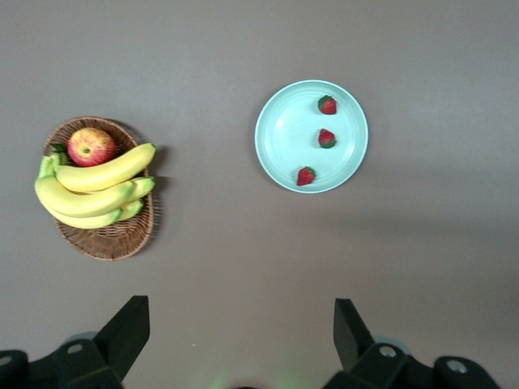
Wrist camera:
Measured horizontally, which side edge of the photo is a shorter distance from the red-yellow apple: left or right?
left
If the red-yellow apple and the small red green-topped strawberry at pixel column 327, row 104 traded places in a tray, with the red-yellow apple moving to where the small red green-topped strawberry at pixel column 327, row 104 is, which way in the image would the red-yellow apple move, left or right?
right
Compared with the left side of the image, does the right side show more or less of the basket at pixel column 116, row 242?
less
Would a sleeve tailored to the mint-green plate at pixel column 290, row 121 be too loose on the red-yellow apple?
yes
